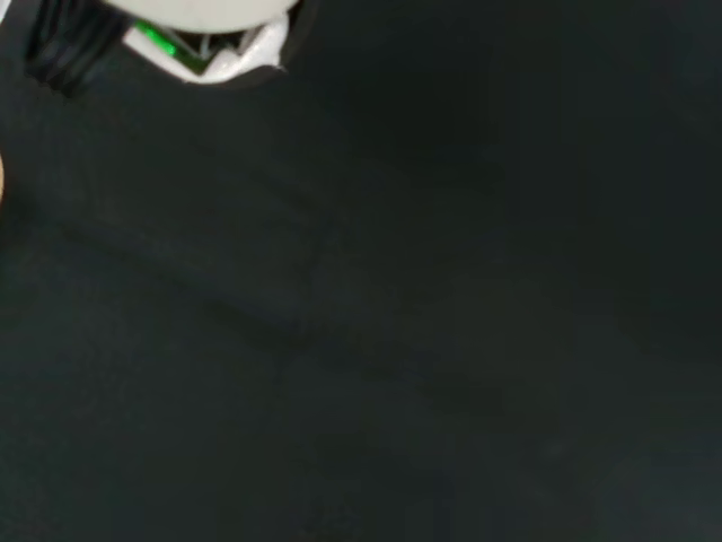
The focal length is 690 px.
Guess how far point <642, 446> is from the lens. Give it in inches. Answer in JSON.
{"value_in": 20}
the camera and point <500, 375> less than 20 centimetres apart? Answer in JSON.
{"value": false}
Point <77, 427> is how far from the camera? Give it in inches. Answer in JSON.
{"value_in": 12}
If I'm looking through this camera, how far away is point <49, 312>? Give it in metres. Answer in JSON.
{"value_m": 0.30}
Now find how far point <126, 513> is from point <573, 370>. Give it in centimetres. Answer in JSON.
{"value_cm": 32}
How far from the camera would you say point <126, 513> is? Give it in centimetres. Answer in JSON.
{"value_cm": 30}
